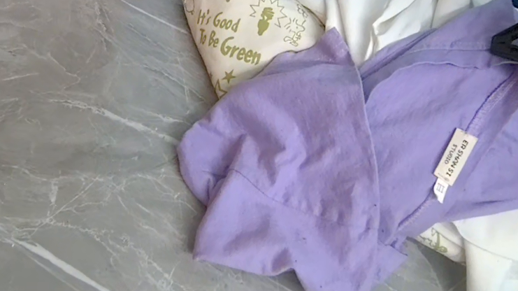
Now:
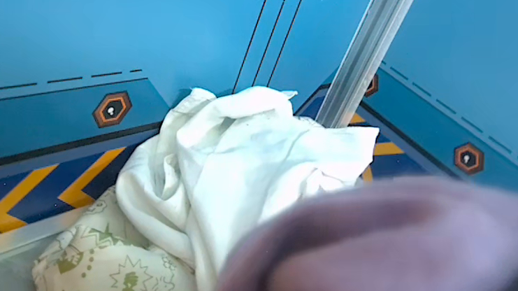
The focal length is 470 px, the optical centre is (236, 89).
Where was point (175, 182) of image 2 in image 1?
out of view
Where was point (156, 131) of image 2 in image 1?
out of view
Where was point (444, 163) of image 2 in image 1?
out of view
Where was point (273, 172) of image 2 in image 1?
out of view
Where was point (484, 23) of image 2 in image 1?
out of view
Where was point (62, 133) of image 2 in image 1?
out of view
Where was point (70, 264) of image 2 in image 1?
out of view
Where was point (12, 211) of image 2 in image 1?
out of view
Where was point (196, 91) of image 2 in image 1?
out of view
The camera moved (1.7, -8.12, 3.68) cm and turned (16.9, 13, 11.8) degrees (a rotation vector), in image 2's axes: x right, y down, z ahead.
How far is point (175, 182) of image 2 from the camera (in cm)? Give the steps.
In image 1: out of view, so can't triangulate
Depth by eye ≈ 49.2 cm
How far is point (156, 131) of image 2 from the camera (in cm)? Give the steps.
In image 1: out of view, so can't triangulate
Depth by eye ≈ 57.8 cm
